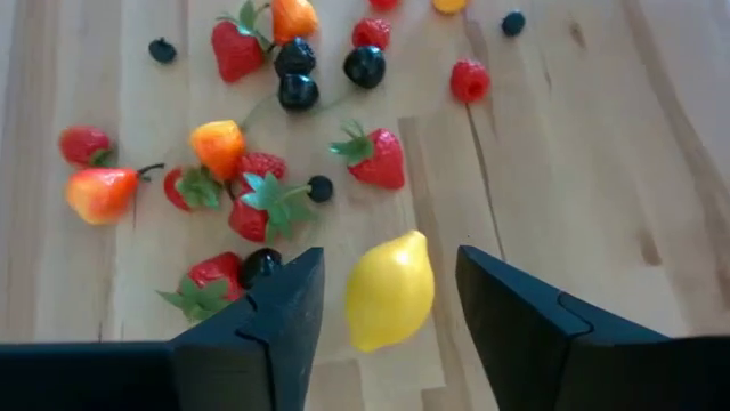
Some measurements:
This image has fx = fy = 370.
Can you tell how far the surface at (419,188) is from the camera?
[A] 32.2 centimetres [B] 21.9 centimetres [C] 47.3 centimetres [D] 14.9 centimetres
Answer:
[B] 21.9 centimetres
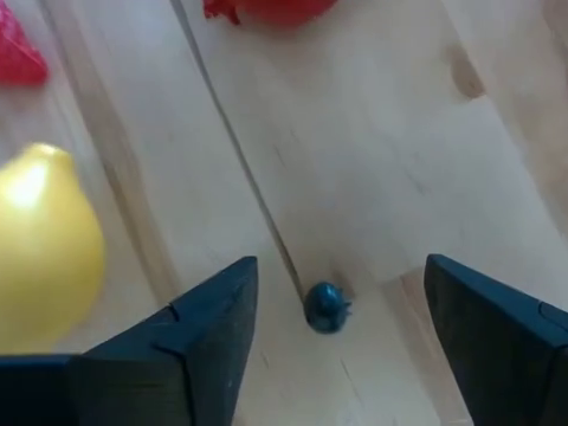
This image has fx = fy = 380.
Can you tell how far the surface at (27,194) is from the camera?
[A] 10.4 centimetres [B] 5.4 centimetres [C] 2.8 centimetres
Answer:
[A] 10.4 centimetres
